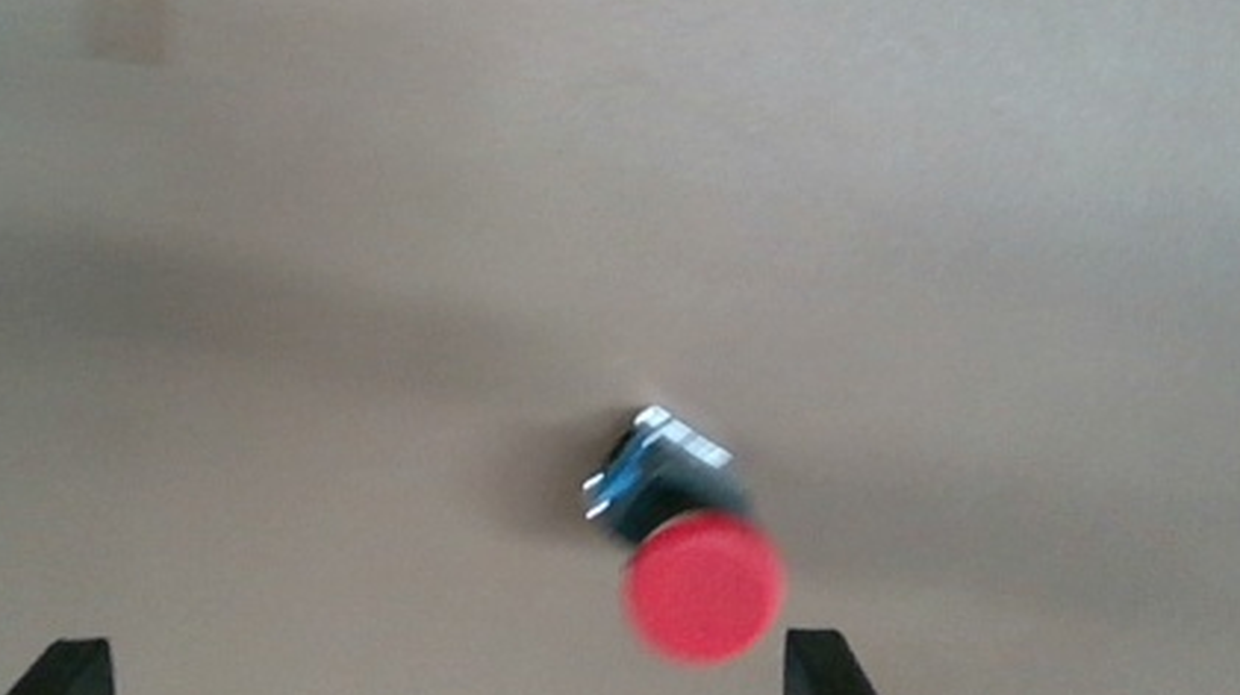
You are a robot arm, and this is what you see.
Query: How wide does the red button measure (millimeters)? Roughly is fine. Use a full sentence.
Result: Width-wise, the red button comes in at 40 mm.
